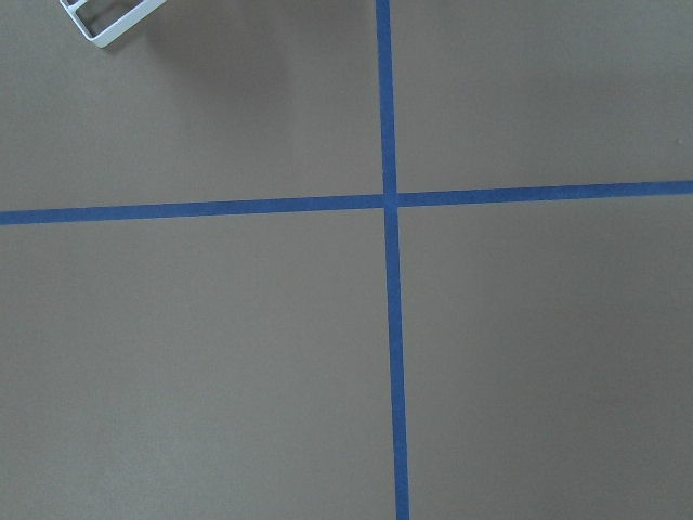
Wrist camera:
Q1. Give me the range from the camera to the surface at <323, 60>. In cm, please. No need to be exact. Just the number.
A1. 35

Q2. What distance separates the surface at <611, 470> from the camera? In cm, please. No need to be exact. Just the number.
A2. 37

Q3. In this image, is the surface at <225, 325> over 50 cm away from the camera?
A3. Nope

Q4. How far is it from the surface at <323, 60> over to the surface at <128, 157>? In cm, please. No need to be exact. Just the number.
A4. 15

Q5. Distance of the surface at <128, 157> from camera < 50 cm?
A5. Yep

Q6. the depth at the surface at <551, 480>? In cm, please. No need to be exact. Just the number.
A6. 37

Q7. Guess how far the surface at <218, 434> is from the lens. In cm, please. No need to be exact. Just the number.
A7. 37

